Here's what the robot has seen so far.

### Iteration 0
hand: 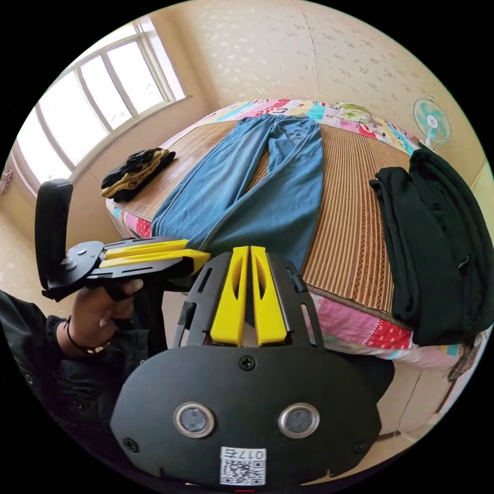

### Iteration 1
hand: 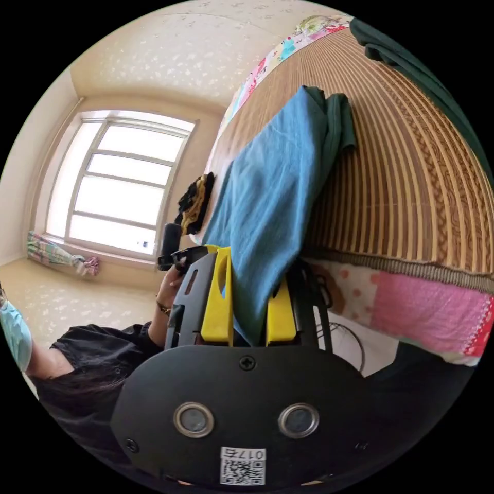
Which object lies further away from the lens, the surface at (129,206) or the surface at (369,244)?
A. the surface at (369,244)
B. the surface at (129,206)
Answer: B
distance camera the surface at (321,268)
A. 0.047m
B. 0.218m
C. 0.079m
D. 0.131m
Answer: D
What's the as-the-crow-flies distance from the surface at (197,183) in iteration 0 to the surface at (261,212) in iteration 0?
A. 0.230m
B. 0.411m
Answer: A
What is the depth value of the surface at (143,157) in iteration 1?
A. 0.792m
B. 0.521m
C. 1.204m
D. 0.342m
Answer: C
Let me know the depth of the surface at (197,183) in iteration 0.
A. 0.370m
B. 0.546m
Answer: A
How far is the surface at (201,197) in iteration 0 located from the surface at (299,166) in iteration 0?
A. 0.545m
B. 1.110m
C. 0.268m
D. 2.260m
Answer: C
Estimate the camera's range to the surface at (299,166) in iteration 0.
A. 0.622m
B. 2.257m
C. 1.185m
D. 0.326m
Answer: D
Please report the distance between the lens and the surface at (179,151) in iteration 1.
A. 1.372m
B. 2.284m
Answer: A
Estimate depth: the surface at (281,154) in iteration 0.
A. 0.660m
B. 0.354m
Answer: B
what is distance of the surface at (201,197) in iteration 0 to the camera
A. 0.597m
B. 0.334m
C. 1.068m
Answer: B
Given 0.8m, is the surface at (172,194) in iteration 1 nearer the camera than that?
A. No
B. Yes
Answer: A
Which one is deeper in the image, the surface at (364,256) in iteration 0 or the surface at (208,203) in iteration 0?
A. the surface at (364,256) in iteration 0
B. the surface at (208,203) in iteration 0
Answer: B
